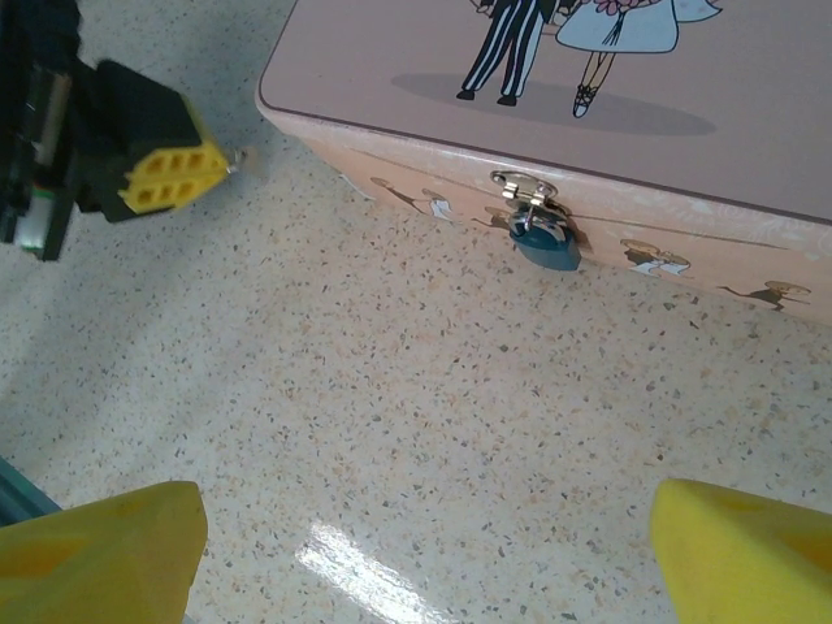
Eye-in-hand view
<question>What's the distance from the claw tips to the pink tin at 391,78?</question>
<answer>6 inches</answer>
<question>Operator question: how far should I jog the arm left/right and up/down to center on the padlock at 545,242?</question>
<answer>Right by 2 inches, then up by 0 inches</answer>
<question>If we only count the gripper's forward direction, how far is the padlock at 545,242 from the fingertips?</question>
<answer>5 inches</answer>
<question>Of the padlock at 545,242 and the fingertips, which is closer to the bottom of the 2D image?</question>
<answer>The fingertips</answer>
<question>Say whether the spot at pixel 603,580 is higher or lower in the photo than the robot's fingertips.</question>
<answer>Lower</answer>
